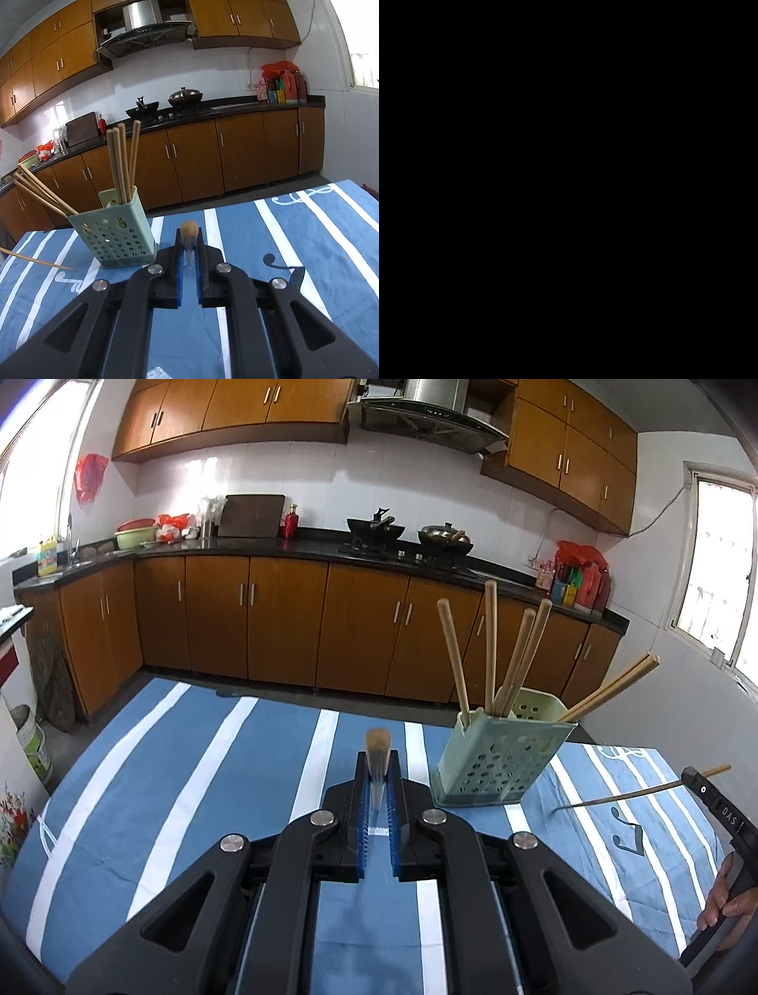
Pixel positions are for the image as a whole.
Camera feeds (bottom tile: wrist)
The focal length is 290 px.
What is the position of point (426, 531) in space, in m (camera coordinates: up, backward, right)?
(0.836, -1.402, 0.261)

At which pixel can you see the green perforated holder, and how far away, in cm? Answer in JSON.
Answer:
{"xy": [497, 758], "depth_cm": 28.8}

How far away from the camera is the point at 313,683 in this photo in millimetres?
1546

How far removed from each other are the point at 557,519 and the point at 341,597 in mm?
1718

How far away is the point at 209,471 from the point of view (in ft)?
4.303

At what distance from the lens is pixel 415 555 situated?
1471mm

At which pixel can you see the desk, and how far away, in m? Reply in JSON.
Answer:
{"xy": [189, 781], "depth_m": 0.274}

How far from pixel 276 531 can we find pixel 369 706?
1.211m

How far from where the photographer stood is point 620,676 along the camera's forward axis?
0.731 ft

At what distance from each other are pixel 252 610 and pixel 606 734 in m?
2.332

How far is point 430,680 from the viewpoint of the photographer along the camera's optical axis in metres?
1.578

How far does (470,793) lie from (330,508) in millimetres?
1790

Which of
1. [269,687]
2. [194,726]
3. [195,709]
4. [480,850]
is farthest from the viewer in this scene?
[269,687]

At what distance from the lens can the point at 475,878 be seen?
0.052 m

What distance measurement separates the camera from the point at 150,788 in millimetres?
244

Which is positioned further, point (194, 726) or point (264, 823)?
point (194, 726)

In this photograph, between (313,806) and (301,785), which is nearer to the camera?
(313,806)

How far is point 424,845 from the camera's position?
2.72 inches

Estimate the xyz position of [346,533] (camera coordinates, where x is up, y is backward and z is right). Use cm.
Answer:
(95.4, -162.9, -19.5)
